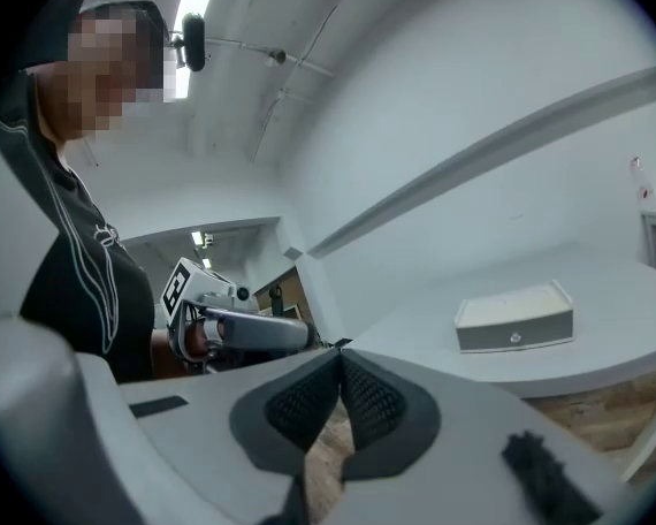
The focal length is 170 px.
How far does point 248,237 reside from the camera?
5047mm

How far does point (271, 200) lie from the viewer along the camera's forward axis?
2.456 meters

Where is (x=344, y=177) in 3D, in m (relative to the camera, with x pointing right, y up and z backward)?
(0.154, 0.824, -1.582)

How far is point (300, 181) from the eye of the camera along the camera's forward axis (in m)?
2.186

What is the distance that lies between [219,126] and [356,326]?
321.2 cm

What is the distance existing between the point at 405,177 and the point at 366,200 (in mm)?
408

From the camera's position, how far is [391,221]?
144.9 centimetres

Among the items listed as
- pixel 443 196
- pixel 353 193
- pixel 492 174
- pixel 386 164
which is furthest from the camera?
pixel 353 193

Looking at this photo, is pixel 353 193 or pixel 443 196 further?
pixel 353 193

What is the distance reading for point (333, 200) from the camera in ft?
5.851

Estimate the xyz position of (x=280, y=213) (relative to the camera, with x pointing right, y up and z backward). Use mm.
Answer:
(-711, 720, -2489)

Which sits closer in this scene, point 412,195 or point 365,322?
point 412,195

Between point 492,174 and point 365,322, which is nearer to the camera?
point 492,174

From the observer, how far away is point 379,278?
5.585ft

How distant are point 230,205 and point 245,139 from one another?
3.411 feet

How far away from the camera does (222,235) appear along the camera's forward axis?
160.65 inches

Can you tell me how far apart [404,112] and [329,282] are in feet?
6.846

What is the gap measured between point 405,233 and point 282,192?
201.5cm

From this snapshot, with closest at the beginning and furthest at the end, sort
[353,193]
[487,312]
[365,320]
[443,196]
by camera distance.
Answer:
[487,312]
[443,196]
[353,193]
[365,320]

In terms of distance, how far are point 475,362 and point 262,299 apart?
5.604m

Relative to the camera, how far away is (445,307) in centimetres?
58.6

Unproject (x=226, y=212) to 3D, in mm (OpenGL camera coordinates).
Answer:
(-1344, 650, -2084)

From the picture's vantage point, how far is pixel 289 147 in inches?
88.73
